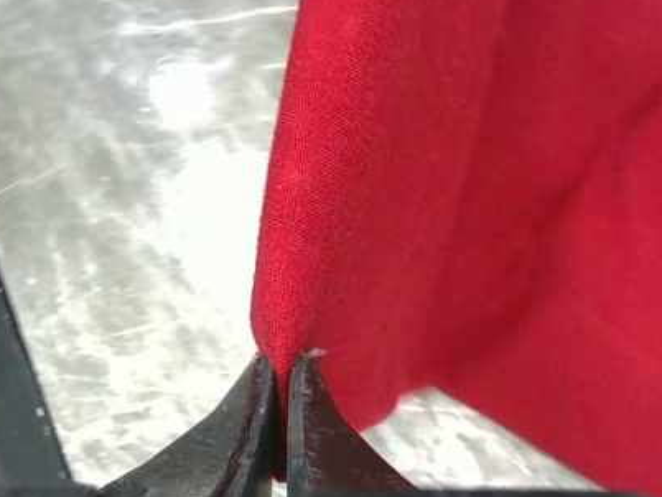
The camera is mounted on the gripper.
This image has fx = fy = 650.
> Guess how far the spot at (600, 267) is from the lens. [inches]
12.2 inches
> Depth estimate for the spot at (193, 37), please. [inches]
14.0 inches
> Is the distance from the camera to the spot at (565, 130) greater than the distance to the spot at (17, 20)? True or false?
false
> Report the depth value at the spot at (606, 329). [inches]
12.1 inches
